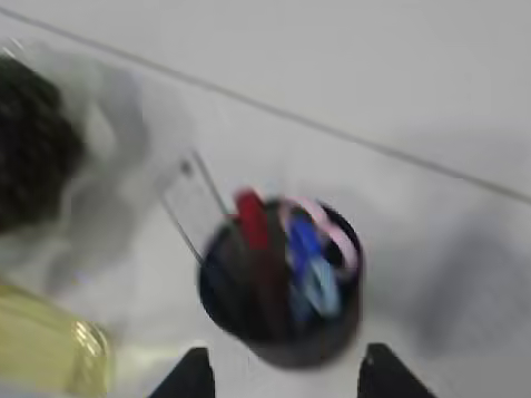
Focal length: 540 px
Input: If the yellow bottle @ (23, 351) slid into the red glue pen @ (253, 221), which way would the red glue pen @ (253, 221) get knocked from the camera's view, right or left?
Output: right
Input: If a tape measure were stretched from the red glue pen @ (253, 221) to the yellow bottle @ (23, 351), which way would it unroll in the image, left or right?
Output: left
Input: If the photo were read like a map with north at the top, which of the yellow bottle @ (23, 351) or the pink-and-blue scissors @ (318, 254) would be further north?
Output: the pink-and-blue scissors
